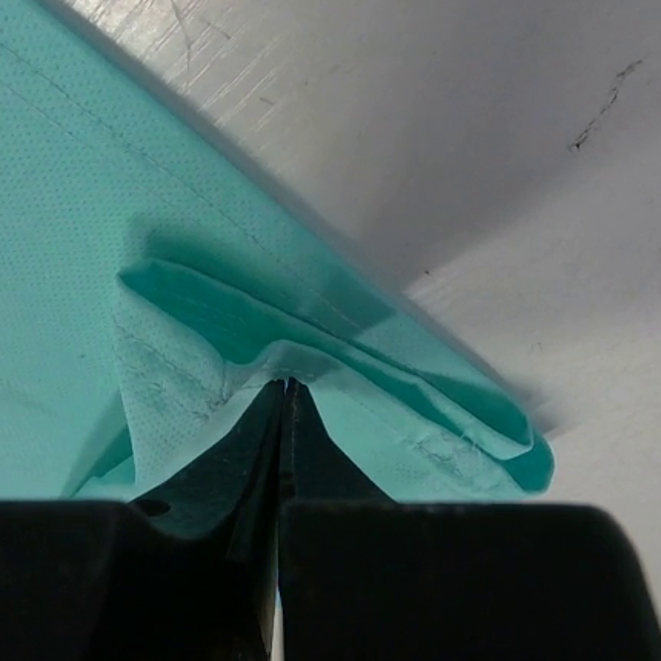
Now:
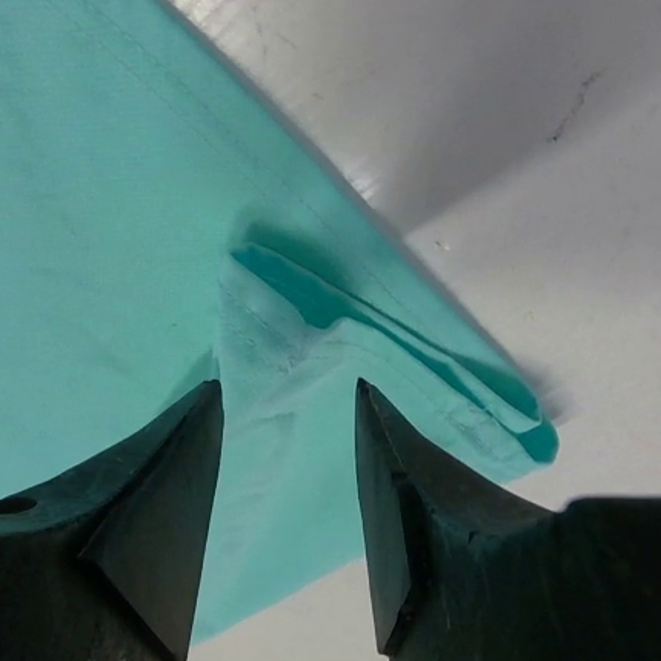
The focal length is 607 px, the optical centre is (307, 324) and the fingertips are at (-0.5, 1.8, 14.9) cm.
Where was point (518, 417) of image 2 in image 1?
[505, 442]
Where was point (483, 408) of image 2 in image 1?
[460, 434]
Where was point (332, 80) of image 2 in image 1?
[284, 80]
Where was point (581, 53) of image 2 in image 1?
[613, 37]
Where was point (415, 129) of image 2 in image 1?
[396, 139]
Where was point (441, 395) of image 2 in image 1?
[410, 424]
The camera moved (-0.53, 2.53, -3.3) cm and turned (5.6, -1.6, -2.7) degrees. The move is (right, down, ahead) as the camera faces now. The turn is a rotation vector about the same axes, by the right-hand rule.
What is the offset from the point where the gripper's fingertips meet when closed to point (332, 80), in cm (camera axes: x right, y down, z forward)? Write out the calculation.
Same point in image 1: (284, 80)
Lens distortion: small
Without the rotation = (284, 80) rotated by (-5.6, 1.6, 2.7) degrees = (311, 146)
Disparity in y = 146 - 80 = 66 px
Pixels from centre = 146 - 324 = -178 px
Depth = (focal length * move down - pixels from centre * move ahead) / disparity = (607 * 2.53 - (-178) * (-3.3)) / 66 = (1535.71 - 587.4) / 66 = 948.31 / 66 = 14.4 cm
Right of the camera = (x - centre x) * depth / focal length = (332 - 307) * 14.4 / 607 = 0.6 cm
Down from the camera = (y - centre y) * depth / focal length = (80 - 324) * 14.4 / 607 = -5.8 cm
Offset = (right, down, depth) - fingertips = (0.6, -5.8, 14.4) - (-0.5, 1.8, 14.9) = (1.1, -7.6, -0.5) cm
Between the fingers? no
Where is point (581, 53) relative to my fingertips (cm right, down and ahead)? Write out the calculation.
Same point in image 1: (613, 37)
Lens distortion: small
Without the rotation = (613, 37) rotated by (-5.6, 1.6, 2.7) degrees = (634, 118)
Disparity in y = 118 - 53 = 65 px
Pixels from centre = 118 - 324 = -206 px
Depth = (focal length * move down - pixels from centre * move ahead) / disparity = (607 * 2.53 - (-206) * (-3.3)) / 65 = (1535.71 - 679.8) / 65 = 855.91 / 65 = 13.2 cm
Right of the camera = (x - centre x) * depth / focal length = (581 - 307) * 13.2 / 607 = 6.0 cm
Down from the camera = (y - centre y) * depth / focal length = (53 - 324) * 13.2 / 607 = -5.9 cm
Offset = (right, down, depth) - fingertips = (6.0, -5.9, 13.2) - (-0.5, 1.8, 14.9) = (6.5, -7.7, -1.7) cm
Between the fingers? no
